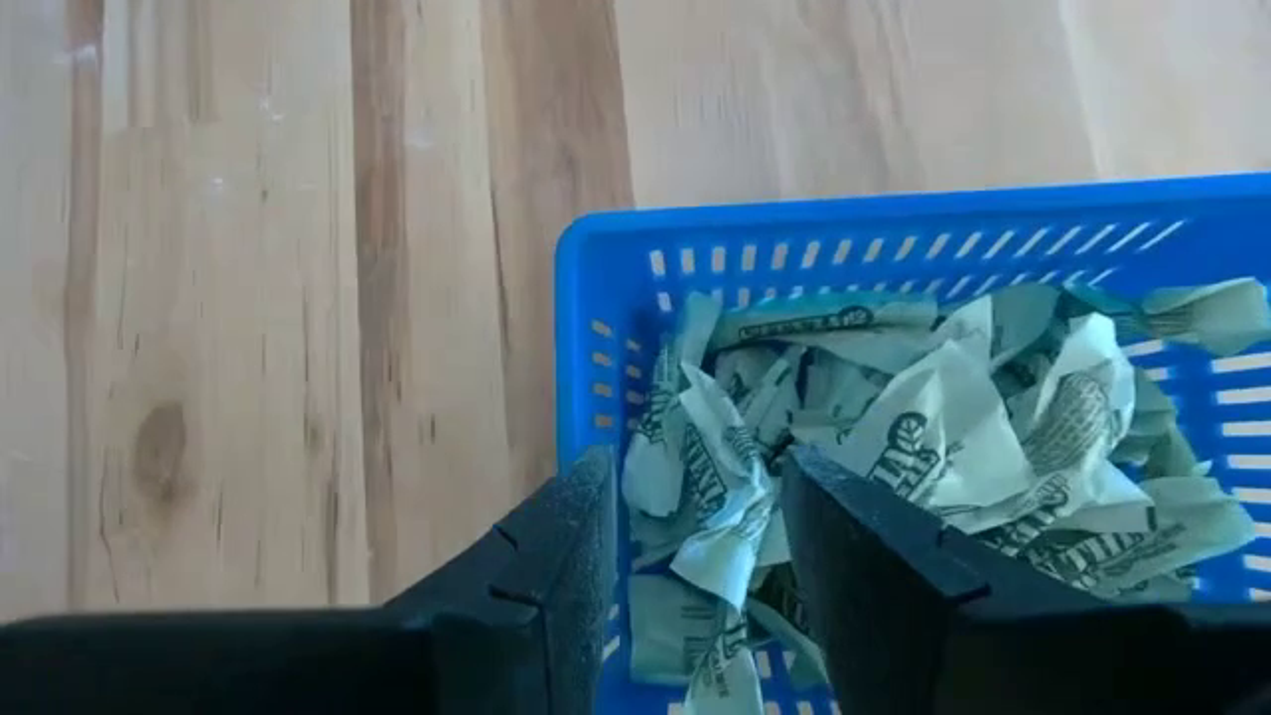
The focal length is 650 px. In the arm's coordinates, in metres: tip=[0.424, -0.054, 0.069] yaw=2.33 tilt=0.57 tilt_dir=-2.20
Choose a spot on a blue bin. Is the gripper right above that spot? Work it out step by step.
Blue bin: at (1136, 237)
Spot straight below the gripper: (715, 476)
Offset right in the picture ≈ 0.094 m
Offset up in the picture ≈ 0.053 m
Picture right, in the arm's axes = (cos(yaw), sin(yaw)) = (cos(2.33), sin(2.33)) = (-0.688, 0.725)
Picture up, in the arm's axes = (-sin(yaw), cos(yaw)) = (-0.725, -0.688)
Move = offset right * picture right + offset up * picture up = 0.094 * (-0.688, 0.725) + 0.053 * (-0.725, -0.688) = (-0.103, 0.032) m
Target = tip + move = (0.424, -0.054) + (-0.103, 0.032) = (0.321, -0.022) m
Length of the move = sqrt((-0.103)^2 + 0.032^2) = 0.108 m
Lined up (within 0.02 m)? 0.108 >= 0.02, so no
